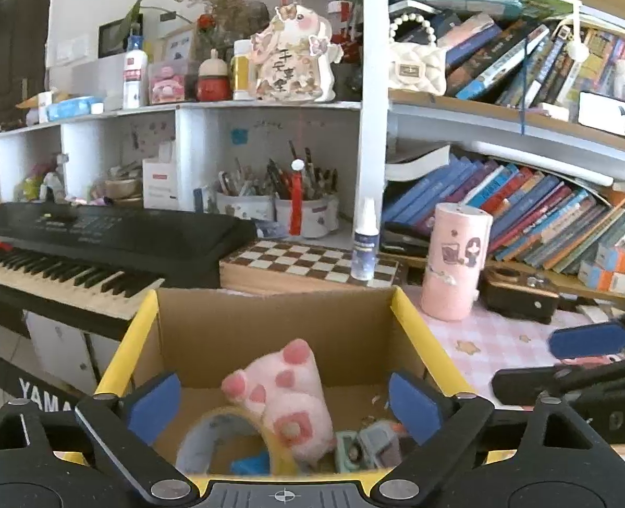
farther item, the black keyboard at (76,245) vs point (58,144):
Point (58,144)
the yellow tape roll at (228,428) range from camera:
261 millimeters
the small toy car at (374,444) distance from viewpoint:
269 millimeters
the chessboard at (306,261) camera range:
627 millimeters
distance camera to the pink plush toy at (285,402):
286 millimeters
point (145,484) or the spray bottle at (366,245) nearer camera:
Point (145,484)
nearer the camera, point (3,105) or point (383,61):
Point (383,61)
